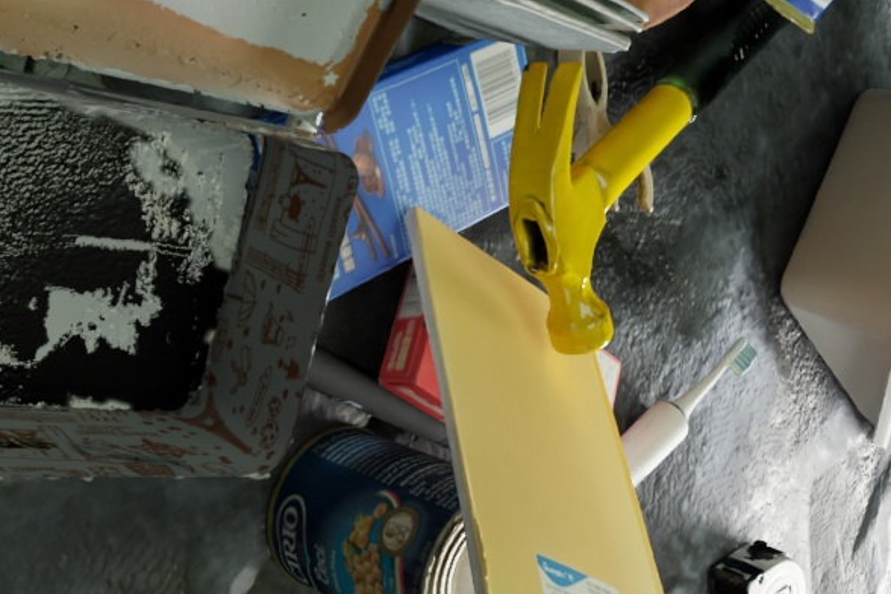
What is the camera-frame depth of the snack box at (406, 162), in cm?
64.3
